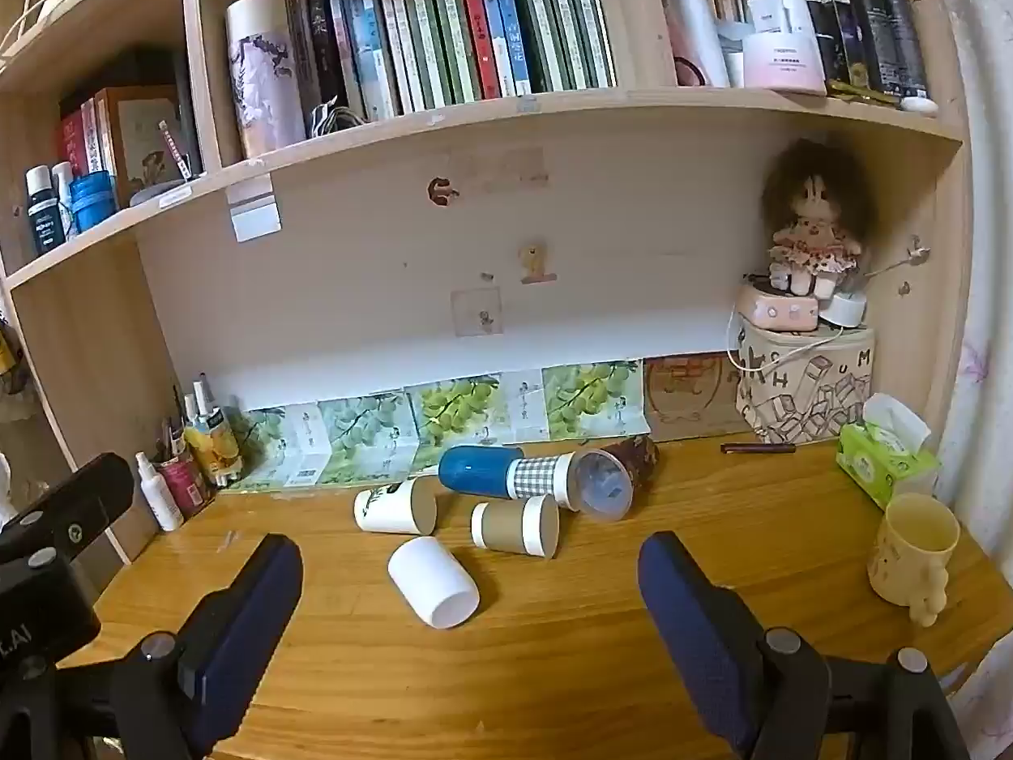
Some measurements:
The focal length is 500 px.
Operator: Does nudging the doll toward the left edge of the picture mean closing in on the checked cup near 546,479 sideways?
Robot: Yes
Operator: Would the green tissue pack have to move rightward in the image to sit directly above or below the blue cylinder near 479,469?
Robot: No
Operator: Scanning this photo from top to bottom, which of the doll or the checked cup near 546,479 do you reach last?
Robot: The checked cup
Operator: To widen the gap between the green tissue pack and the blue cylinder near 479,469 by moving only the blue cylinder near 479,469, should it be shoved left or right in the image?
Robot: Left
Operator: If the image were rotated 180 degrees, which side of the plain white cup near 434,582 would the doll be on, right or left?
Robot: Left
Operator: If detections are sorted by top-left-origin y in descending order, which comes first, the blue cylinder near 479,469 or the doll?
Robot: The blue cylinder
